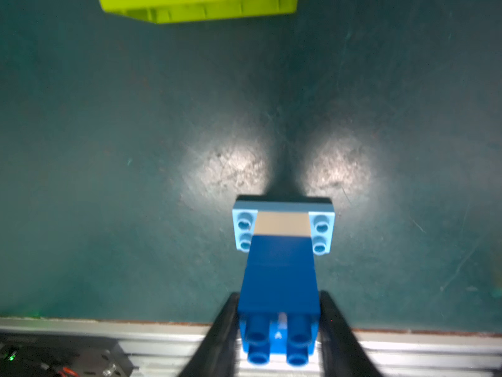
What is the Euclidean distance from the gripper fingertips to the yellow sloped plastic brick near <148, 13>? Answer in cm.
12.7cm
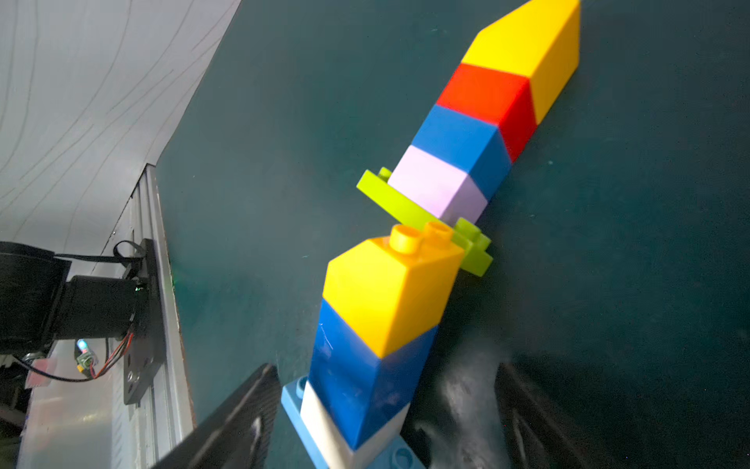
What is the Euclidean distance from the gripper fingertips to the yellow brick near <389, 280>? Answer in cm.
4.2cm
